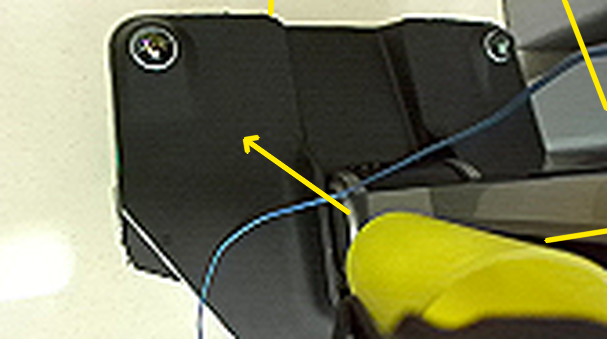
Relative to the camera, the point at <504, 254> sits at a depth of 144 mm.
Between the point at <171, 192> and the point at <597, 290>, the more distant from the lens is the point at <171, 192>.
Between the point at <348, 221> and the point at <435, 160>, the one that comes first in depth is the point at <348, 221>.
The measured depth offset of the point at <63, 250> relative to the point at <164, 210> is 234 mm.
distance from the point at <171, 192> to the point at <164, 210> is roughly 22 mm
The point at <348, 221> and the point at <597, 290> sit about 215 mm from each other.
